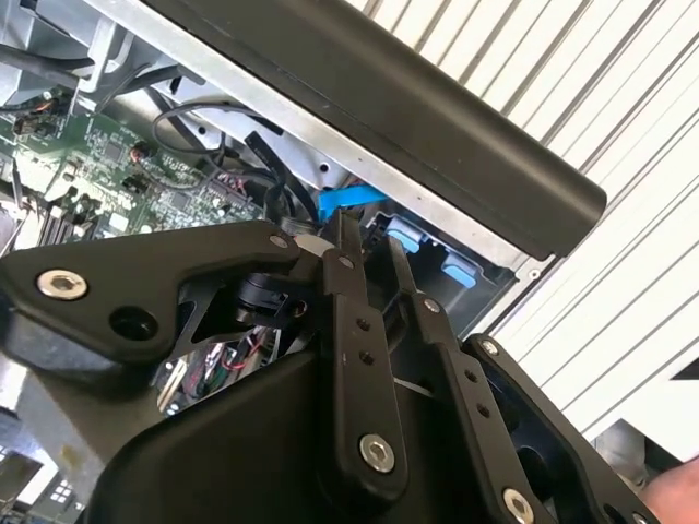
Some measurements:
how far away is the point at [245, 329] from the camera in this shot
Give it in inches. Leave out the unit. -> 4.2
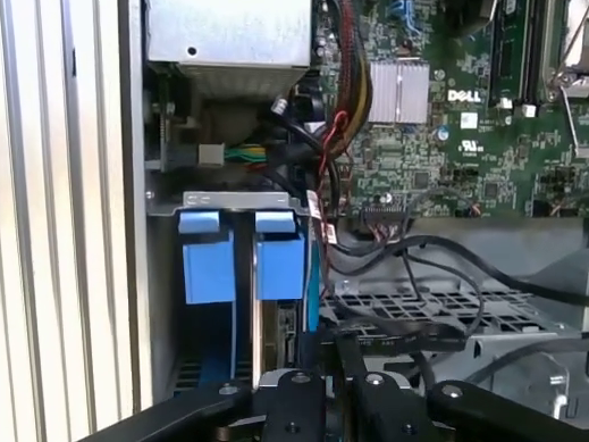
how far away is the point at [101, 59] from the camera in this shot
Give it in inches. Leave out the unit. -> 12.4
